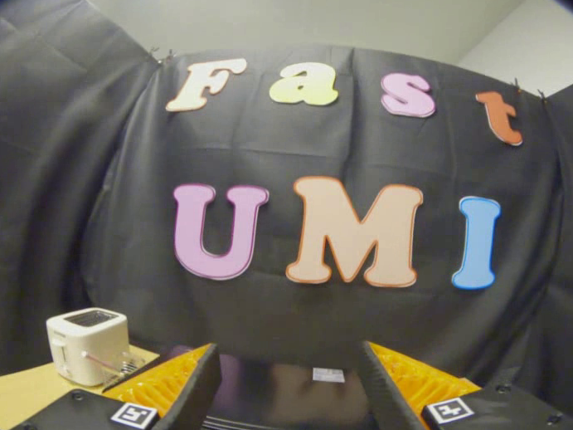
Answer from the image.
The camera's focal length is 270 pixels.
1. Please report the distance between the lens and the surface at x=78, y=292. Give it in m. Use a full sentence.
From the viewpoint of this photo, the surface at x=78, y=292 is 0.756 meters away.
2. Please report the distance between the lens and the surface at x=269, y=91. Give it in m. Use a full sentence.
From the viewpoint of this photo, the surface at x=269, y=91 is 0.887 meters away.
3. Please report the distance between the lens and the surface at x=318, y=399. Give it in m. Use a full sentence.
From the viewpoint of this photo, the surface at x=318, y=399 is 0.282 meters away.
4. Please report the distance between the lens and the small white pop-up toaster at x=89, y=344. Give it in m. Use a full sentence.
From the viewpoint of this photo, the small white pop-up toaster at x=89, y=344 is 0.379 meters away.
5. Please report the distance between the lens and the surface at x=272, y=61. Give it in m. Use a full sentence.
From the viewpoint of this photo, the surface at x=272, y=61 is 0.950 meters away.
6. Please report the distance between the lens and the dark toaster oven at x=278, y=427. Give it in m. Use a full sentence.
From the viewpoint of this photo, the dark toaster oven at x=278, y=427 is 0.207 meters away.
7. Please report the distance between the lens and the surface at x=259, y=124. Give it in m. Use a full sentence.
From the lens, the surface at x=259, y=124 is about 0.840 meters away.
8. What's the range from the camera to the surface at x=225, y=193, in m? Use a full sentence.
The estimated depth of the surface at x=225, y=193 from the camera is 0.790 meters.
